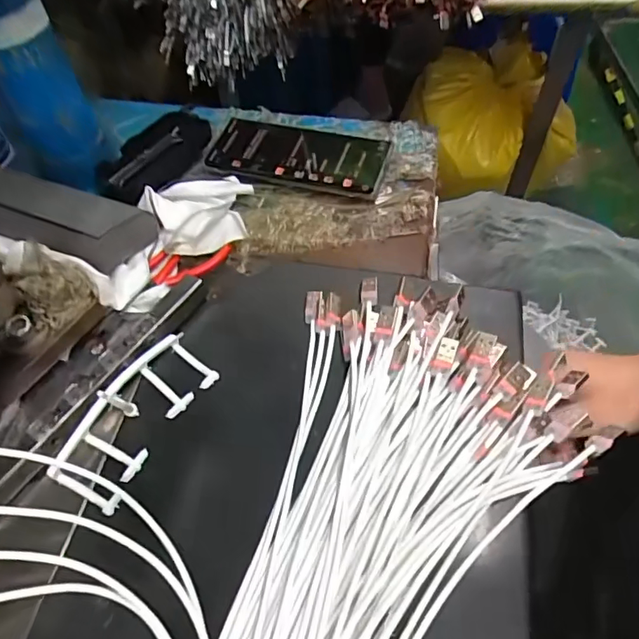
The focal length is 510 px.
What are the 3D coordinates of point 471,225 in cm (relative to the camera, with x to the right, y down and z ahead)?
(23.6, -14.6, 78.6)

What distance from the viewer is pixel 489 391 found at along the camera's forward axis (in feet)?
1.05

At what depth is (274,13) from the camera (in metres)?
0.65

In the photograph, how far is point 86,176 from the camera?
42.7cm

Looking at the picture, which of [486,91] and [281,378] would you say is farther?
[486,91]

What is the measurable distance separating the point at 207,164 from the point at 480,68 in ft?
2.31

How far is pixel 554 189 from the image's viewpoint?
163.7 cm

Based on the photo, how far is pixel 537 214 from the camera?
2.351ft

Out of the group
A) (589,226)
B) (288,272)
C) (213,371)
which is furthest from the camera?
(589,226)

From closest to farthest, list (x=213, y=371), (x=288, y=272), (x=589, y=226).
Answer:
(x=213, y=371), (x=288, y=272), (x=589, y=226)

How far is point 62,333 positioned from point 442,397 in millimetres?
255

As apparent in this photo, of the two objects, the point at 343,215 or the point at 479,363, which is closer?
the point at 479,363

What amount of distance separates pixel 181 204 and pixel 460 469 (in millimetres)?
298

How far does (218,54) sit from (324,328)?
0.52m

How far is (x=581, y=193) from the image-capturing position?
1.64m

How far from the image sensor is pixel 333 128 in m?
0.49

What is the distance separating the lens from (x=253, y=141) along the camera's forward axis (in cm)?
46.0

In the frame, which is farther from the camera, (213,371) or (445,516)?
(213,371)

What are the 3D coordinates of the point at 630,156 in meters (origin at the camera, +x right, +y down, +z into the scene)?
(1.029, -0.539, 1.676)

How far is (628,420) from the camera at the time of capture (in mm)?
361

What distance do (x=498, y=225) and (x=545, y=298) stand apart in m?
0.23

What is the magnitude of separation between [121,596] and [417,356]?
218 mm

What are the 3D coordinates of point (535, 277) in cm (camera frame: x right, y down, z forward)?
(37.5, -7.3, 88.0)
